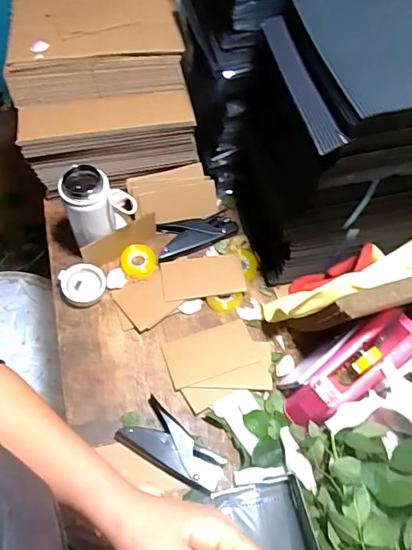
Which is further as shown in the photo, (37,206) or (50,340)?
(37,206)

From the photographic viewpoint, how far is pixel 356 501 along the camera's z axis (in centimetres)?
51.3

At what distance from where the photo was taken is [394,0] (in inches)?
20.94

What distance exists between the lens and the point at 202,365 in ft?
2.287

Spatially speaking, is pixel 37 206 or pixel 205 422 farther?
pixel 37 206

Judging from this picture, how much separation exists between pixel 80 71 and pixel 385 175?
53.0 cm

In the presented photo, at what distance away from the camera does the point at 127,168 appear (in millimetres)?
827

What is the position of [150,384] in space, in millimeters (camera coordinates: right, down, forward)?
(-85, 168, 688)

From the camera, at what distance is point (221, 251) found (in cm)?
80.7

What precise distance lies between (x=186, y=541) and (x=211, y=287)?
466 millimetres

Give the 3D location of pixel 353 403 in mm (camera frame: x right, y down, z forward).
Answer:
(199, 174, 609)

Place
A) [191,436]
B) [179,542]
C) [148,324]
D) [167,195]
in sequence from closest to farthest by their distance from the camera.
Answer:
[179,542] < [191,436] < [148,324] < [167,195]

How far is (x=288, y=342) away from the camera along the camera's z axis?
28.74 inches

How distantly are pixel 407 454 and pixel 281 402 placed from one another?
18.0cm

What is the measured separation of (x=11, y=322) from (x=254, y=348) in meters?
0.747

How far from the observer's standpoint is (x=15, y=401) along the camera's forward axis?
1.348 ft

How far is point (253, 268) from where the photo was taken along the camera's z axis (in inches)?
31.35

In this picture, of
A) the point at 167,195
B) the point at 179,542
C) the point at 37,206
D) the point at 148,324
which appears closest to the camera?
the point at 179,542

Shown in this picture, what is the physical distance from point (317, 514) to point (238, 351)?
0.250 metres

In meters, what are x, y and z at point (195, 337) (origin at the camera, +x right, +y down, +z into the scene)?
(-0.018, 0.101, 0.728)

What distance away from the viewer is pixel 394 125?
0.442 m

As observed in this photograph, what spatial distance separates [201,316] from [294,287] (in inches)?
6.54

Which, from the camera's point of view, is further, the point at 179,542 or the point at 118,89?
the point at 118,89
